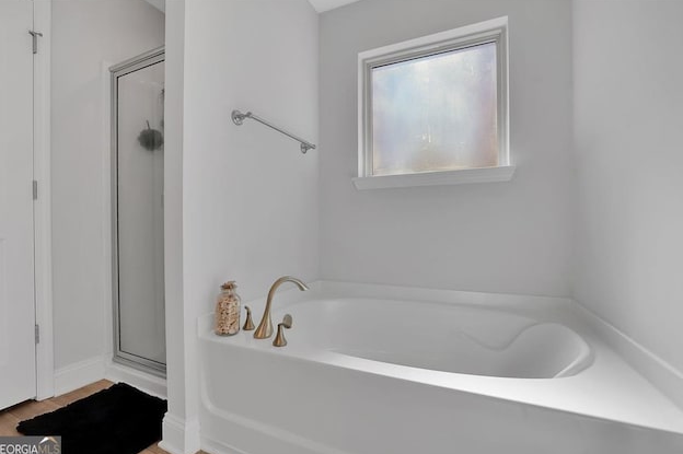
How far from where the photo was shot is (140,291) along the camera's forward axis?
193 centimetres

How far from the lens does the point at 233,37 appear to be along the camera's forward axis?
5.16 feet

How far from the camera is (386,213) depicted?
207 centimetres

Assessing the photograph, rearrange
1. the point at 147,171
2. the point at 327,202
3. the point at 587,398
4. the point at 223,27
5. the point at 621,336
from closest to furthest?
the point at 587,398 < the point at 621,336 < the point at 223,27 < the point at 147,171 < the point at 327,202

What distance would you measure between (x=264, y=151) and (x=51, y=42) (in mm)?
1300

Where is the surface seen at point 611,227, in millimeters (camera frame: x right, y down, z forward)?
(1030, 0, 1232)

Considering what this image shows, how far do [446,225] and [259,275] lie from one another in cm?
111

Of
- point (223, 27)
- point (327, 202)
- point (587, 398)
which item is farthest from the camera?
point (327, 202)

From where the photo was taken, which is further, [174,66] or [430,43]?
[430,43]

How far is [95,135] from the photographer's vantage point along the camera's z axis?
1.94 metres

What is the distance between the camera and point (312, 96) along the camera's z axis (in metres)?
2.23

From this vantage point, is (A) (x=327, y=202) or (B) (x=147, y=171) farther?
(A) (x=327, y=202)

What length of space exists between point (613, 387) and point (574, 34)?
5.38 feet

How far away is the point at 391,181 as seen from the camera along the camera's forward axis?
1.95 metres

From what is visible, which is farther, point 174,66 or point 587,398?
point 174,66

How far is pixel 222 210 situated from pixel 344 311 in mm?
931

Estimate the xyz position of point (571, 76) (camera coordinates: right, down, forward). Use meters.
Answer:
(1.17, -0.77, 1.64)

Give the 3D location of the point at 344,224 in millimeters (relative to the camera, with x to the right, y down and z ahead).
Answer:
(17, -15, 2207)

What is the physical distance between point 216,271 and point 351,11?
76.4 inches

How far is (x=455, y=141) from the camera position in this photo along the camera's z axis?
1961mm

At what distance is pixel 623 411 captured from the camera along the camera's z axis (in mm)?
802

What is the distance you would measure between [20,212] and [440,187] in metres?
2.24

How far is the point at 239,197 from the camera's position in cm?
160
